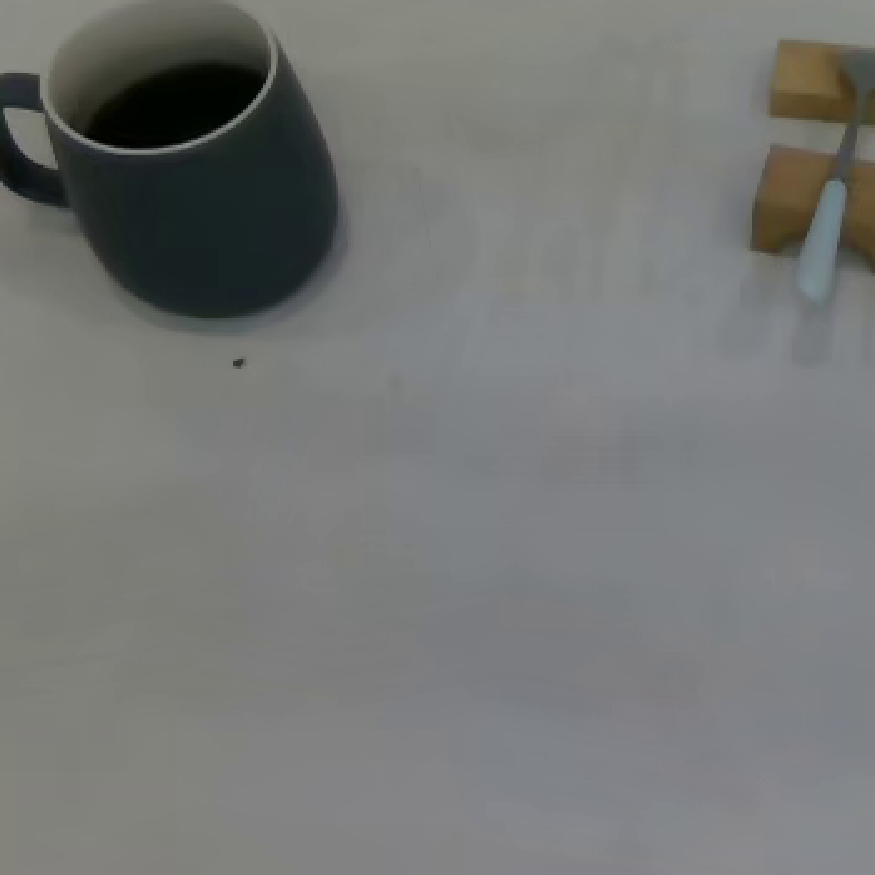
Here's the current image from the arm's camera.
Question: Which way should the wrist camera pan, right or left, to bring the cup to the middle of the image? Answer in JSON.
Answer: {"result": "left"}

Question: To tow the cup further from the centre of the photo, which side of it should the rope be tied to, right or left? Answer in JSON.
Answer: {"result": "left"}

